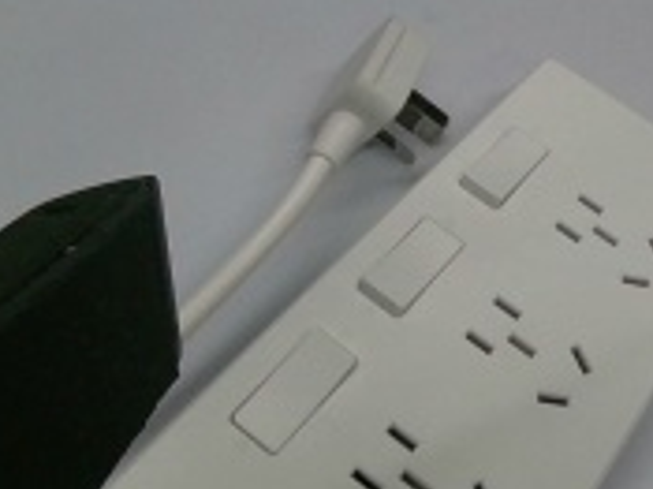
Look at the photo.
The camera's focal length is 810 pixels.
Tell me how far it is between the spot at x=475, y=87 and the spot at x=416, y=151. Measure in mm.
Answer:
36 mm
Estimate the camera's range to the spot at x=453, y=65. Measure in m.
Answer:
0.282 m
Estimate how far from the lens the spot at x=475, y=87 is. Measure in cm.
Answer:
27.7 cm
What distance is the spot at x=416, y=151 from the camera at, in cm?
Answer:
26.4 cm
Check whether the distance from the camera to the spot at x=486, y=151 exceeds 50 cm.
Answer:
no
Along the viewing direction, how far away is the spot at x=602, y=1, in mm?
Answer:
302 mm
